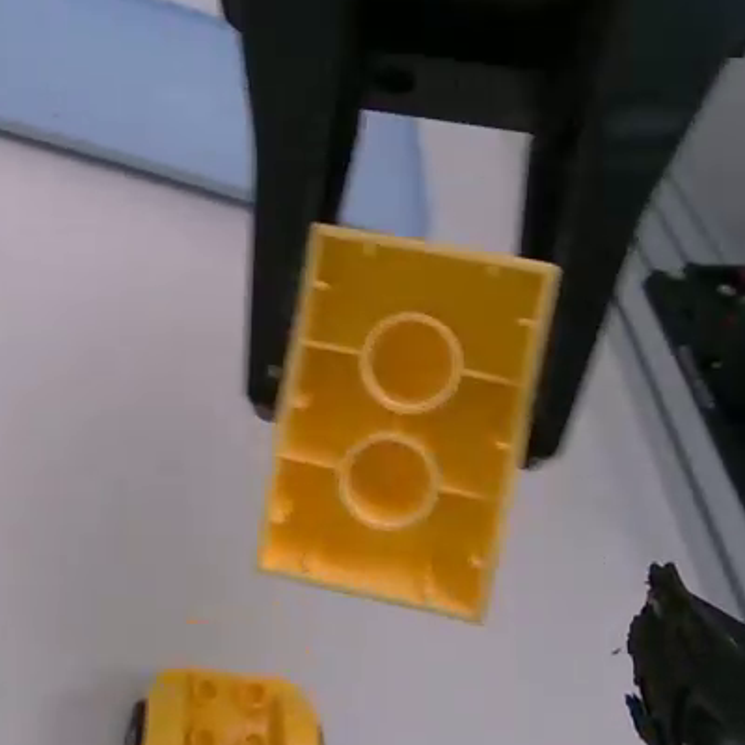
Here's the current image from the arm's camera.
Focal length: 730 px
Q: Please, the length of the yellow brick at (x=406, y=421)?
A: It comes to about 4.6 centimeters.
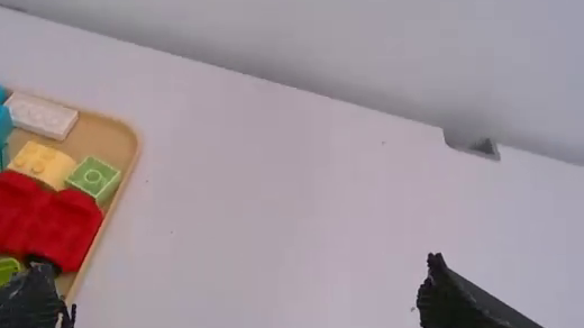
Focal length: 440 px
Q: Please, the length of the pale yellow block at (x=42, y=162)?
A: It comes to about 4.4 centimeters.
